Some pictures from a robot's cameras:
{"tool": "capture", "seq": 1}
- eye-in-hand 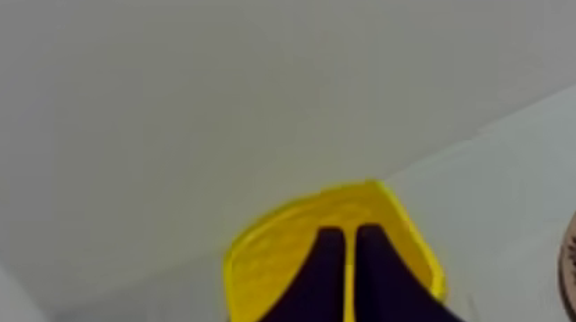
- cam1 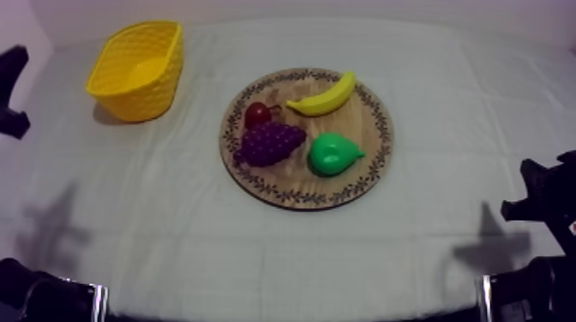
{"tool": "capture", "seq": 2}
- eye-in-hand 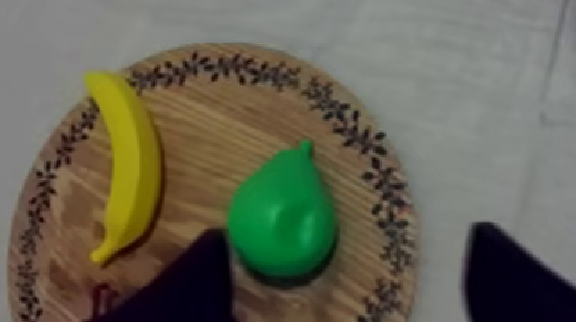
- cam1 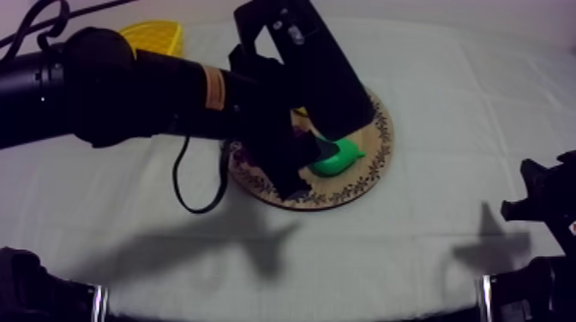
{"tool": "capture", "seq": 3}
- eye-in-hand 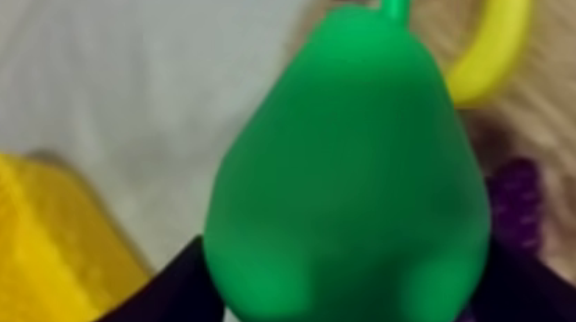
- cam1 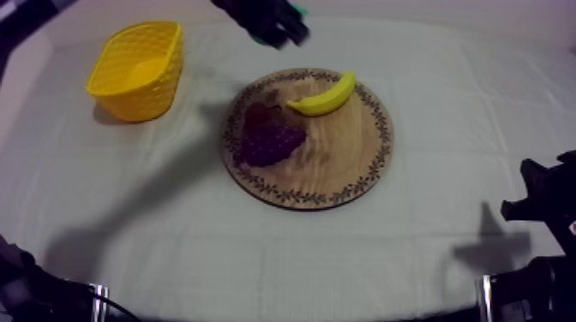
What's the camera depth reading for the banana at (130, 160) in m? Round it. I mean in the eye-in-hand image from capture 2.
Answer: 0.38 meters.
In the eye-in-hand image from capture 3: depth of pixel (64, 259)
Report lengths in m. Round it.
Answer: 0.34 meters.
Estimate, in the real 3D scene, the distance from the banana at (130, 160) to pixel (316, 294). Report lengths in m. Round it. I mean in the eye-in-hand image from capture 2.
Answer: 0.16 meters.
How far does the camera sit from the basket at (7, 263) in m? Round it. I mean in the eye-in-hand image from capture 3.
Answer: 0.47 meters.
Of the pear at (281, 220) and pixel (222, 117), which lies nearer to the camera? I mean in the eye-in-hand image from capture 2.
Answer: The pear at (281, 220).
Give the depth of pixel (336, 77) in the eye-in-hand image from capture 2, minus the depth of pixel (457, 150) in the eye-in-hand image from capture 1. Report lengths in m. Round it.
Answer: -0.32 meters.
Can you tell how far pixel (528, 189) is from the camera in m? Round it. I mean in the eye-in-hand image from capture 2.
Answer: 0.35 meters.
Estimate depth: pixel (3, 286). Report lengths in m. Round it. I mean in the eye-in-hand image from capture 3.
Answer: 0.46 meters.
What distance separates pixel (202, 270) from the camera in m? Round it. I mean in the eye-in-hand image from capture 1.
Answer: 0.73 meters.
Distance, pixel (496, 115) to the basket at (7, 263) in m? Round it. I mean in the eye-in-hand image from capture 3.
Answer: 0.46 meters.
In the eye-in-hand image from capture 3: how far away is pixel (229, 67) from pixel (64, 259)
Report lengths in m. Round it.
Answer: 0.19 meters.
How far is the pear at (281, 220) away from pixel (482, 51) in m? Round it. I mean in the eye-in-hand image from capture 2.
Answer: 0.21 meters.
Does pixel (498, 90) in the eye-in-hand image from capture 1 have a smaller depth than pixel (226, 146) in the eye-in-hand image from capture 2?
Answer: No.
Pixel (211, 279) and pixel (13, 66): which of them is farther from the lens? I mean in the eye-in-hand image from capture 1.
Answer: Pixel (211, 279).
